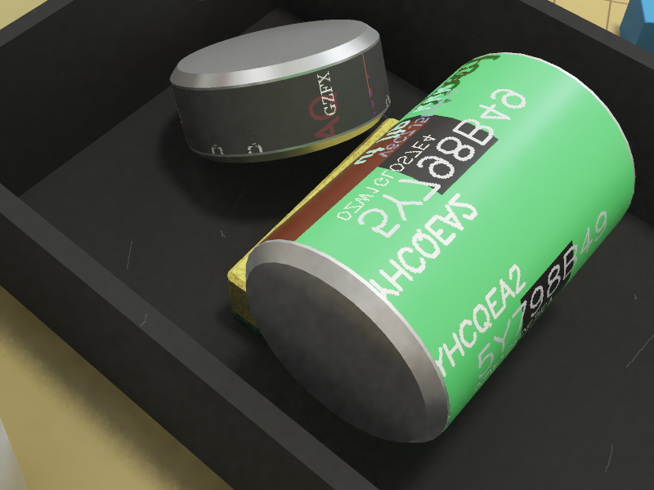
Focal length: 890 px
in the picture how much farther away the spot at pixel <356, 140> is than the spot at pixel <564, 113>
13.0 cm

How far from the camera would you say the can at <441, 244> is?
23.3 cm

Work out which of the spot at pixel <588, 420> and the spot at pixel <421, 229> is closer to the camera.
the spot at pixel <421, 229>

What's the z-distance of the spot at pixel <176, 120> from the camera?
39.9 cm

